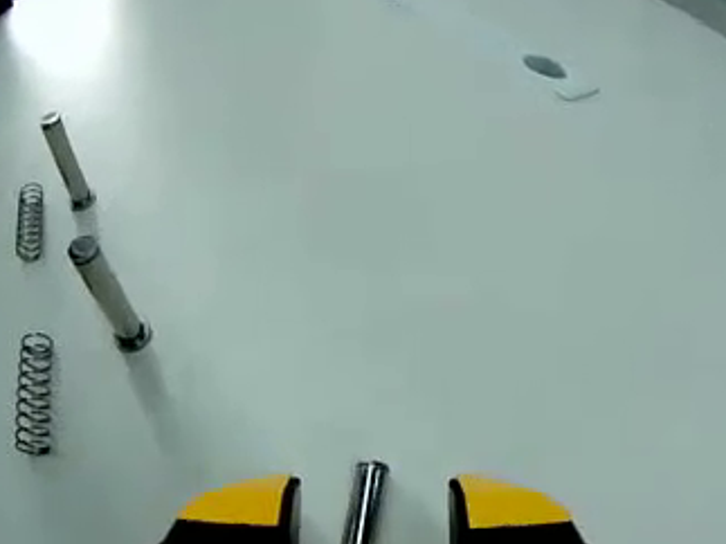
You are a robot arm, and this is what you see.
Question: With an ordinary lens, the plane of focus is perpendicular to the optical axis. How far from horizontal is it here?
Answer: about 38°

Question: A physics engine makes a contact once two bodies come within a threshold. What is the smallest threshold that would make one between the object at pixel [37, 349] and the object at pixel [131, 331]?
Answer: about 3.4 centimeters

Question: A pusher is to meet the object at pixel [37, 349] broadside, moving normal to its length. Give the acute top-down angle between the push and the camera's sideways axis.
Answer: about 21°

